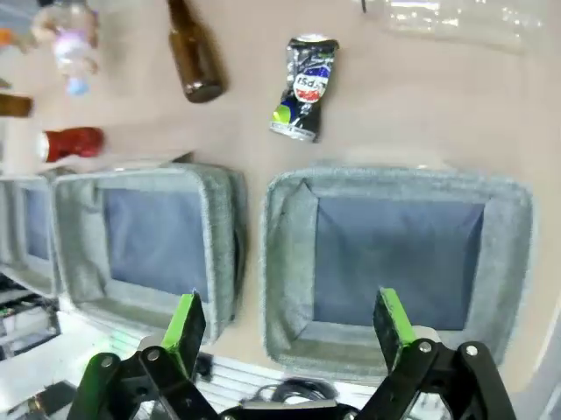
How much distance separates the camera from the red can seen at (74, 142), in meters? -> around 0.427 m
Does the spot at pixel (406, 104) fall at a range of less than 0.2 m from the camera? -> no
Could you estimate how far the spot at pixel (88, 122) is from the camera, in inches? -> around 19.7 in
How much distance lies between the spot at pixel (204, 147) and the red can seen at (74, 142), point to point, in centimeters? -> around 22.9 cm
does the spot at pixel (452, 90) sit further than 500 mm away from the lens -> no
